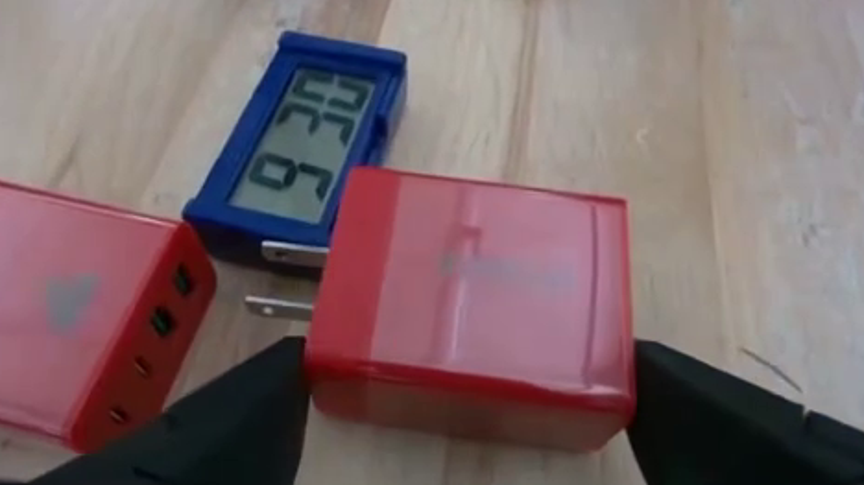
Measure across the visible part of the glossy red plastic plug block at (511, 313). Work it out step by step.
True size ≈ 5.2 cm
Edge pixels: (318, 289), (629, 328)
Size in the image = √((629 - 318)² + (328 - 289)²) = 313 px
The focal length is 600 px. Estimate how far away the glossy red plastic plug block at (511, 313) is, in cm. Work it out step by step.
Distance from the camera = focal length × true size / size in the image = 600 × 5.2 / 313 = 10.0 cm
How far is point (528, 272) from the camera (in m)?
0.103
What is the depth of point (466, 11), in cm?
18.5
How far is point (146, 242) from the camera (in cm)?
11.1
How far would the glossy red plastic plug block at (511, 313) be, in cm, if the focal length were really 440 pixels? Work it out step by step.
Distance from the camera = focal length × true size / size in the image = 440 × 5.2 / 313 = 7.3 cm
